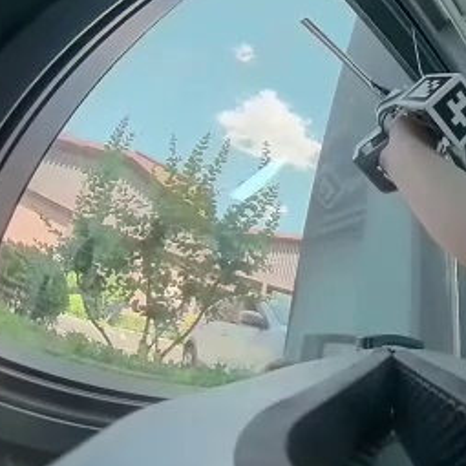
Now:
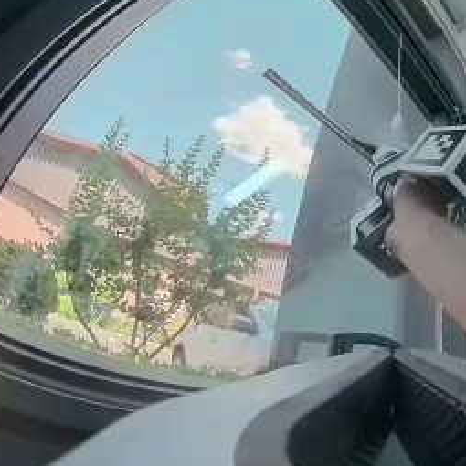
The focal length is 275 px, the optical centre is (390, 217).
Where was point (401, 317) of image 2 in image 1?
[417, 316]
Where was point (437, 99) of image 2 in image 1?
hidden
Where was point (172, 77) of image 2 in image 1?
[180, 77]
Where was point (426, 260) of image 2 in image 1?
moved
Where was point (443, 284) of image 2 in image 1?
moved
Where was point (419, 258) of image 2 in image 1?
moved
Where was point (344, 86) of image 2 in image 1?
[355, 81]
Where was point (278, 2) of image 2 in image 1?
out of view
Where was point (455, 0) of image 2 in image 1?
out of view
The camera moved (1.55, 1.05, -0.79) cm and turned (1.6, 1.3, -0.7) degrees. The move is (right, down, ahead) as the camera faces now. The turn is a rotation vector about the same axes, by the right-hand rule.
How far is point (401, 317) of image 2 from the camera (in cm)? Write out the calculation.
Same point in image 1: (417, 316)
Lens distortion: small
Corrected for the turn = (417, 316) rotated by (-1.6, -1.3, 0.7) degrees = (410, 325)
Parallax in x = 410 - 401 = 9 px, too small to triangulate
Depth by eye: about 52.4 cm
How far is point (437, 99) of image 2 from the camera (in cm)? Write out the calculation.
Same point in image 1: hidden, so can't triangulate
Depth by eye: about 77.8 cm
